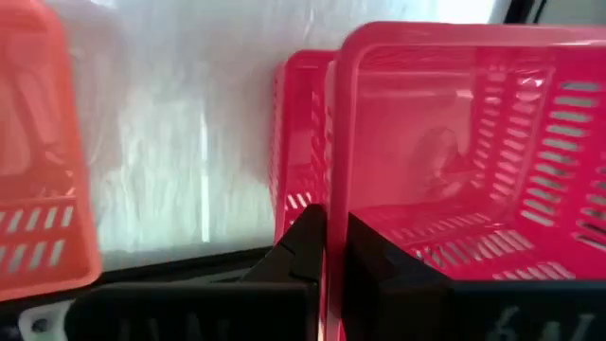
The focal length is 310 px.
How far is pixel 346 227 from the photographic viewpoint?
0.248ft

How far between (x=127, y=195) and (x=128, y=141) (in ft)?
0.114

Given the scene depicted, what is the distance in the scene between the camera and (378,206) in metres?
0.229

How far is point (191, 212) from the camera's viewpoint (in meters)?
0.209

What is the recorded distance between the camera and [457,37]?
0.233ft

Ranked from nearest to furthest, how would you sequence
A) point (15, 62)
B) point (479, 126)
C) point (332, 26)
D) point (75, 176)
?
point (15, 62), point (75, 176), point (332, 26), point (479, 126)

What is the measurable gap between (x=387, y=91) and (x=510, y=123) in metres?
0.088

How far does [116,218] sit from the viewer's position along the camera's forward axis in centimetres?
19.0

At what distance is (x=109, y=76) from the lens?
15.8 centimetres

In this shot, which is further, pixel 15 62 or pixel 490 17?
pixel 490 17

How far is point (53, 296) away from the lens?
0.186m

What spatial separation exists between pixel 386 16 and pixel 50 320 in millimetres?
291

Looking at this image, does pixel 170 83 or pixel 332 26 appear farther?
pixel 332 26

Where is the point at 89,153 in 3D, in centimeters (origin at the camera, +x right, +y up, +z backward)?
(-11.7, 1.0, -16.9)

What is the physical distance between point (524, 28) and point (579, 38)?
0.77 inches

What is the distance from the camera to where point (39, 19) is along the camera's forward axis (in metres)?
0.139

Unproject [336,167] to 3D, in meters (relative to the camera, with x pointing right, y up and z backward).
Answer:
(0.008, 0.001, -0.071)

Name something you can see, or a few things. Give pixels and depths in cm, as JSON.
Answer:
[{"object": "red basket", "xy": [454, 151], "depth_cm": 22.9}]
